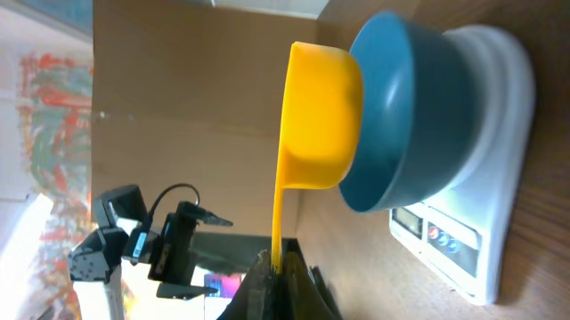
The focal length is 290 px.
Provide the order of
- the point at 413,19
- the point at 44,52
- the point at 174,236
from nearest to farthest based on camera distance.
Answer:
the point at 413,19 → the point at 174,236 → the point at 44,52

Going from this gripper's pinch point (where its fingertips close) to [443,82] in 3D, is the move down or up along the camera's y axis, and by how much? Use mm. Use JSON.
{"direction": "up", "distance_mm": 89}

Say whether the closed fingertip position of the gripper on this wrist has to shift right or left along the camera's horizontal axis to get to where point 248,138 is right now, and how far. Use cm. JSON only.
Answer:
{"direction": "left", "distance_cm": 12.4}

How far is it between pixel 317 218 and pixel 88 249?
1.739ft

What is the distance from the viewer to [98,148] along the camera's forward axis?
102.9 centimetres

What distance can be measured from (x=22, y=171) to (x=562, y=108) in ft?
10.004

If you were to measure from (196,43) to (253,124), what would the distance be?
1.121ft

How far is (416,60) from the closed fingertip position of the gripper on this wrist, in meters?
0.170

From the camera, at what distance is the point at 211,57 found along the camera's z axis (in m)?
1.015

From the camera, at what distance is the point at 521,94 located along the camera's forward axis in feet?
0.685

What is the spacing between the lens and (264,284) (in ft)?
0.227

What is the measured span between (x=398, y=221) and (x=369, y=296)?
16.9 centimetres

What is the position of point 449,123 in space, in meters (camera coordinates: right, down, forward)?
(0.115, -0.025, 0.197)

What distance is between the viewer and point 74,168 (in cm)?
231.5

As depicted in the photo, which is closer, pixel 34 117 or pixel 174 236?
pixel 174 236

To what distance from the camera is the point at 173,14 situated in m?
0.980

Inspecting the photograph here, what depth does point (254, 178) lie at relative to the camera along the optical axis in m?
1.101

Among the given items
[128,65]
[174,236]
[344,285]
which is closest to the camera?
[174,236]

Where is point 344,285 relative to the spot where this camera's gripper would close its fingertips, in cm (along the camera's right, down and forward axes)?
(11.9, 20.9, 45.9)

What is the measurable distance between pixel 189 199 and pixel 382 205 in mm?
956

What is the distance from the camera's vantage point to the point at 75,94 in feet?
7.271

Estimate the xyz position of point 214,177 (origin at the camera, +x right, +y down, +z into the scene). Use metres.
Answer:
(-0.256, 0.067, 1.085)

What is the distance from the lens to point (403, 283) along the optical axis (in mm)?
354

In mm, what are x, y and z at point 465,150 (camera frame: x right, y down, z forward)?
(136, -6, 214)

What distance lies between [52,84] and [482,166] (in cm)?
278.8

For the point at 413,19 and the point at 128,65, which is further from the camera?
the point at 128,65

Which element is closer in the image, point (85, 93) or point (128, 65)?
point (128, 65)
